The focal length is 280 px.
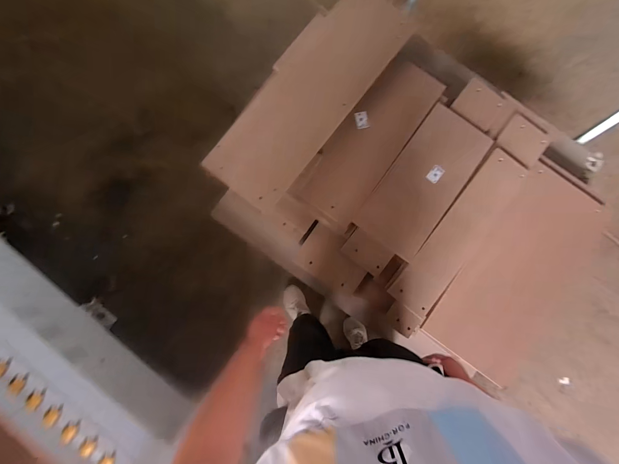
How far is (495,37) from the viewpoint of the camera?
1.76 m

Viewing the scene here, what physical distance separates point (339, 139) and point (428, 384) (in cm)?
99.4

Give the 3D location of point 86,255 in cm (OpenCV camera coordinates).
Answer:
(-118.1, 12.6, 149.0)

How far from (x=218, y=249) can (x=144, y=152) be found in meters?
0.78

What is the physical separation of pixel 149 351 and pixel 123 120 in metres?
1.26

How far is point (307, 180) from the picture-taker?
99.6 centimetres

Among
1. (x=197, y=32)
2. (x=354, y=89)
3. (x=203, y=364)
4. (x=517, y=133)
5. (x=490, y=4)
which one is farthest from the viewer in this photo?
(x=490, y=4)

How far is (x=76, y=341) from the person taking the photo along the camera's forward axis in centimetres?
111.7

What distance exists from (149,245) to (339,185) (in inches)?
43.04

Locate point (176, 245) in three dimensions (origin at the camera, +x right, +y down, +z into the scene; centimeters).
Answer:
(-73.9, 7.4, 156.0)

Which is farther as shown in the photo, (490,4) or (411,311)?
(490,4)

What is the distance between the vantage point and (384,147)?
109.2 cm

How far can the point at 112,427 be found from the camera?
2.010ft

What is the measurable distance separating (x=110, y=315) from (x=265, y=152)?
1.20 m

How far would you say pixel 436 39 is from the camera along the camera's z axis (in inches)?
66.94

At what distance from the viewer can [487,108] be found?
1034 mm

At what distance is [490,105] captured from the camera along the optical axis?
3.384ft

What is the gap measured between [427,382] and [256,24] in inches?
71.27

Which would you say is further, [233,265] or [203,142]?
[203,142]

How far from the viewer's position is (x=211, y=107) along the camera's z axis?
159.4 centimetres

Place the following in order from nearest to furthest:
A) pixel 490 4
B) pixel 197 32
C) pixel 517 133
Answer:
pixel 517 133 → pixel 197 32 → pixel 490 4

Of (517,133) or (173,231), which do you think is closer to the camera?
(517,133)

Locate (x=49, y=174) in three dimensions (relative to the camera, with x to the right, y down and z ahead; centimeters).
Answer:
(-139.7, -31.1, 151.0)
